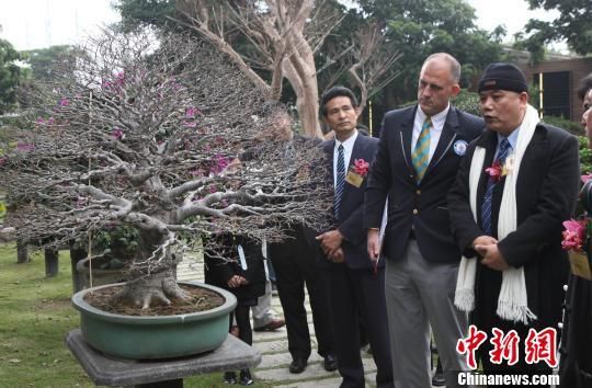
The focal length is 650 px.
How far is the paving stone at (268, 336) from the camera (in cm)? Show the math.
Edges: (253, 337), (287, 333)
Physical size ~ 25.9 cm
Size in pixels = sqrt((287 - 253)**2 + (337 - 333)**2) = 34 px
Depth = focal length * physical size / size in pixels = 650 * 25.9 / 34 = 495.1 cm
